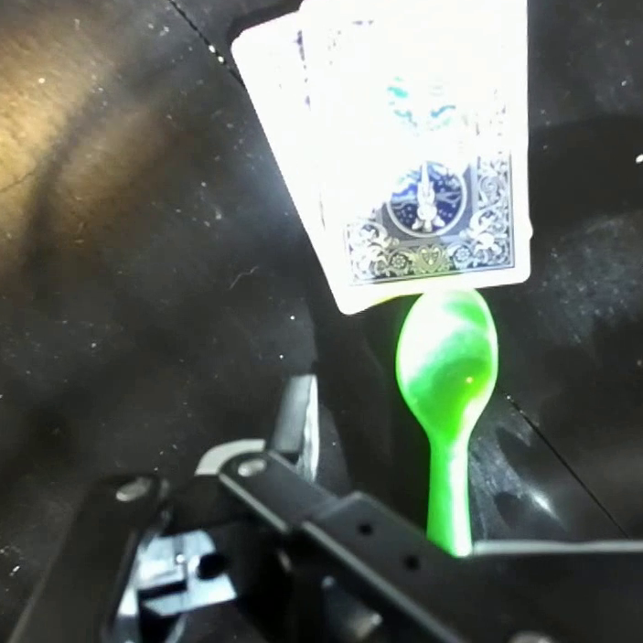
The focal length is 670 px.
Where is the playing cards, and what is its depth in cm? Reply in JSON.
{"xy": [415, 158], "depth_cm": 20.1}
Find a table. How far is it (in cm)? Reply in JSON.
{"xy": [13, 333], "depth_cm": 21.5}
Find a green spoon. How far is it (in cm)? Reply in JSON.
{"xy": [450, 405], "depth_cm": 21.1}
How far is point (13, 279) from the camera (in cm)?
20.9
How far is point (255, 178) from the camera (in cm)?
20.3
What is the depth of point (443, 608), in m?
0.074
